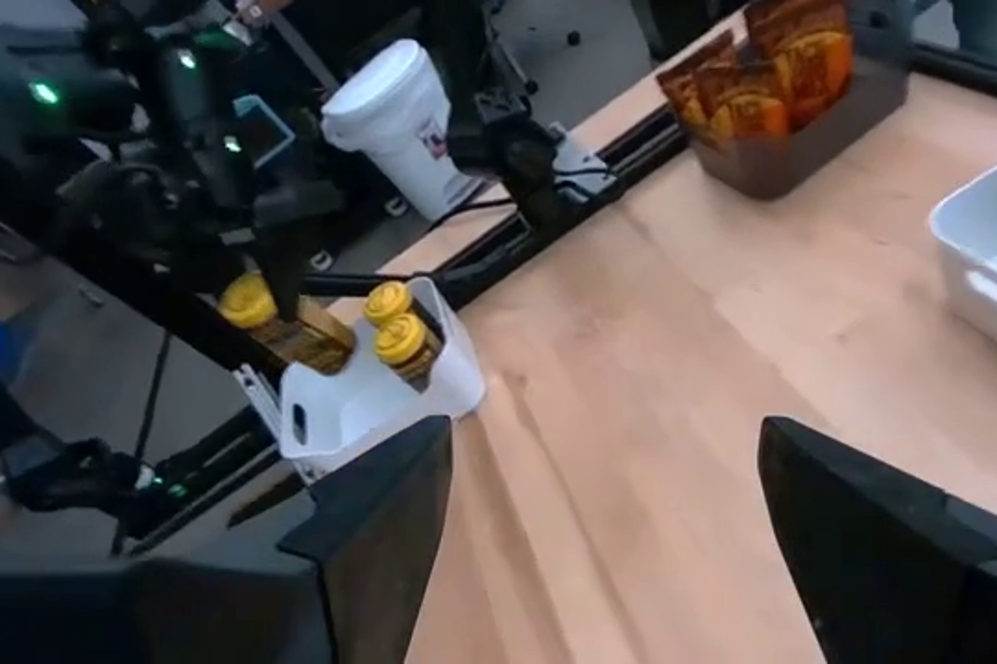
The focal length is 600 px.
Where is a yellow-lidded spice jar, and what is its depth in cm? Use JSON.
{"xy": [311, 340], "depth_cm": 51.0}
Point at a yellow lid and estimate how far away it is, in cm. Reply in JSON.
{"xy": [248, 310], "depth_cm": 45.3}
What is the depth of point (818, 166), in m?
0.56
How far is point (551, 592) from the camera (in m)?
0.44
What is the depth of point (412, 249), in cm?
82.2
